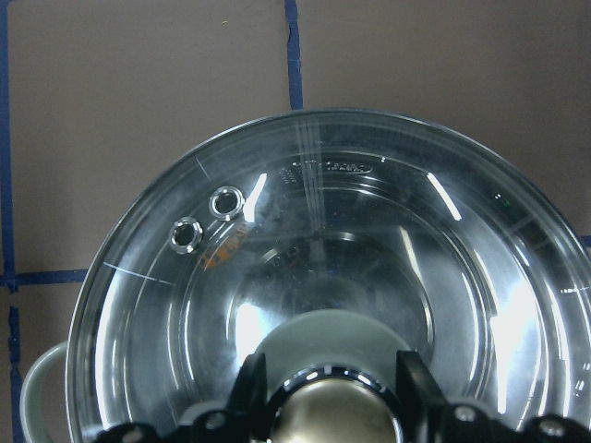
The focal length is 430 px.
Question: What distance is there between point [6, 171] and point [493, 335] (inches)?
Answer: roughly 14.9 inches

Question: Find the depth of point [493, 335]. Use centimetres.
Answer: Around 21.9 centimetres.

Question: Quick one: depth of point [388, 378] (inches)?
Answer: 5.8 inches.

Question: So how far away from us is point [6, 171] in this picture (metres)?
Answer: Looks like 0.352 metres.

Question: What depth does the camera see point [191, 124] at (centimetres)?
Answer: Roughly 33.9 centimetres from the viewpoint.

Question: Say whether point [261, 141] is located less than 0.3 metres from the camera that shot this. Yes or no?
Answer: yes

